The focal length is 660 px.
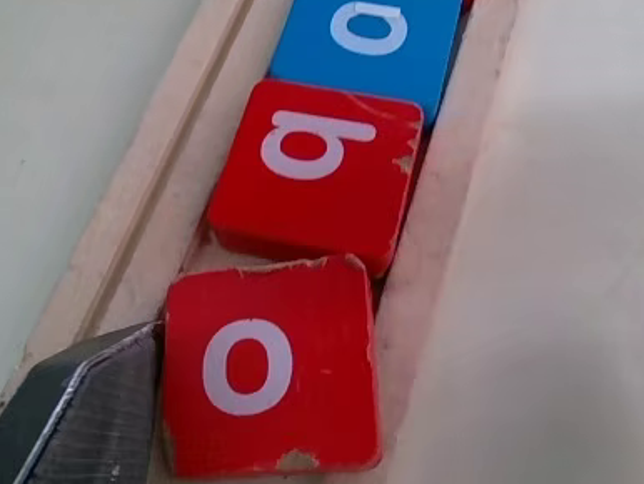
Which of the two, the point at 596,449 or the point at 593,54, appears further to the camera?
the point at 593,54

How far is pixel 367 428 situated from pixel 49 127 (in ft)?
0.277

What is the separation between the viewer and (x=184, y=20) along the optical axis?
13.9cm

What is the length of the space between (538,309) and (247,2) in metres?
0.084

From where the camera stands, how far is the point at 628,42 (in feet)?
0.446

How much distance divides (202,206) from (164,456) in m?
0.043

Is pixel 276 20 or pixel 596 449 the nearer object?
pixel 596 449

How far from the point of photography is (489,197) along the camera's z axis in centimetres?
11.9

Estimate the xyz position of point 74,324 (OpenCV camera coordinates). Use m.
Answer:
(-0.041, 0.014, 0.109)

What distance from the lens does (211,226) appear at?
11.1 cm

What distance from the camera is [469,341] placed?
0.352ft

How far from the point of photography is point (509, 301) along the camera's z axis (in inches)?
4.35

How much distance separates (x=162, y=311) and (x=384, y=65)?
6.0 cm

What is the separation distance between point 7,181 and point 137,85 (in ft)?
0.101

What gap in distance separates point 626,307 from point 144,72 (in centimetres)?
10.1

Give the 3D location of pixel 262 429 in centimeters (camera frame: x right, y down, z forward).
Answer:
(-0.9, 2.8, 9.5)

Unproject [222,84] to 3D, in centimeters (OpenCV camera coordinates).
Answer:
(-1.9, -3.0, 12.8)

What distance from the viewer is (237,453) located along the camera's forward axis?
0.093 meters

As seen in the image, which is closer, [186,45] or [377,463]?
[377,463]

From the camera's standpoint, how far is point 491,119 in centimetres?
12.6

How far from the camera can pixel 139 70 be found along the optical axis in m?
0.134
